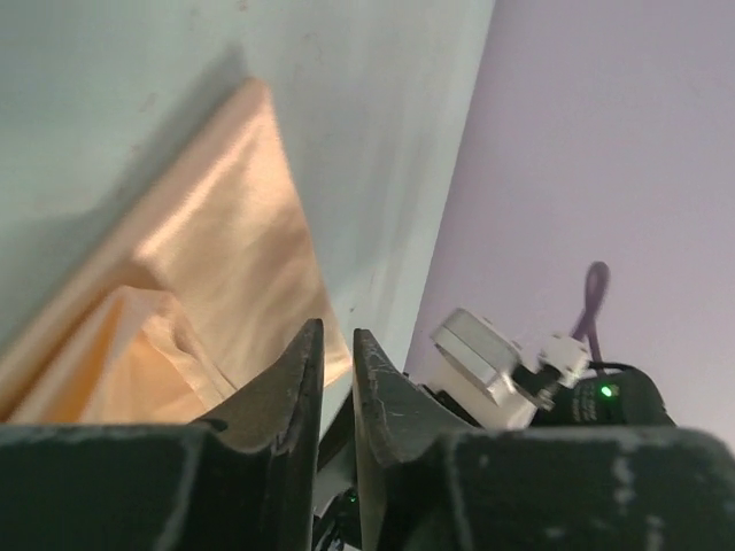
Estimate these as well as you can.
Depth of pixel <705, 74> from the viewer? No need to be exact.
Close to 65 cm.
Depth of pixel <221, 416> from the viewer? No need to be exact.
Close to 8 cm.
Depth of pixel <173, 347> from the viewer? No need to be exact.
Close to 19 cm.
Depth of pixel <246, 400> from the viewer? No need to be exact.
Close to 9 cm.
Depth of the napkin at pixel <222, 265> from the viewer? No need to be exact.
Close to 22 cm.
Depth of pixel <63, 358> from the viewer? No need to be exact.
Close to 14 cm.
